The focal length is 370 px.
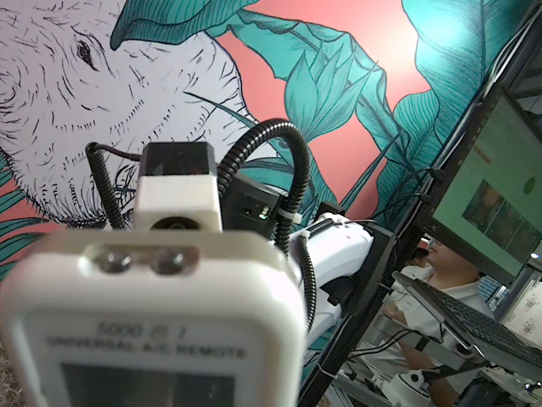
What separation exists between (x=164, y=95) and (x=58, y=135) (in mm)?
226

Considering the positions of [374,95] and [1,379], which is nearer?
[1,379]

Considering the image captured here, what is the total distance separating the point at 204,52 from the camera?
699 mm

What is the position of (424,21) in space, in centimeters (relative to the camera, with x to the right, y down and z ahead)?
(25.0, -29.4, 76.8)

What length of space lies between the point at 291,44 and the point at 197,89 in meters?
0.184

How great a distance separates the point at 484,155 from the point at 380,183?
161 mm

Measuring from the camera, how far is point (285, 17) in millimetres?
719

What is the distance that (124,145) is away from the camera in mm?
690

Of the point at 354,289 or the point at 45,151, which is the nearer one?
the point at 354,289

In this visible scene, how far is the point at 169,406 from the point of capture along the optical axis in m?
0.058

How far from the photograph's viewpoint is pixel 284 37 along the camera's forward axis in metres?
0.723

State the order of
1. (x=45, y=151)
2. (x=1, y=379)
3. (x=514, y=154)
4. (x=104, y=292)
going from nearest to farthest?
(x=104, y=292)
(x=1, y=379)
(x=45, y=151)
(x=514, y=154)

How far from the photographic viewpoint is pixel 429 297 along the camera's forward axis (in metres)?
0.746

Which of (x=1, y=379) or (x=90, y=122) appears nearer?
(x=1, y=379)

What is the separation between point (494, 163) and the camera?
0.722 m

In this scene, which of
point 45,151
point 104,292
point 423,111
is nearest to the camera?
point 104,292

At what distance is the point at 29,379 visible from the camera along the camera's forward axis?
0.053 m

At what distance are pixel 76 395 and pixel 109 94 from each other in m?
0.718

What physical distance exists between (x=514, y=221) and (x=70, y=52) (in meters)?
0.862

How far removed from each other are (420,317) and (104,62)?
782mm

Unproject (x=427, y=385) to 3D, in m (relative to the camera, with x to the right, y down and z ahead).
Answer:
(0.484, 0.561, 1.369)

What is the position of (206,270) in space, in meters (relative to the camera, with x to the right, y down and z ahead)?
(-0.010, 0.009, 0.053)

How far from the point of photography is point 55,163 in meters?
0.667
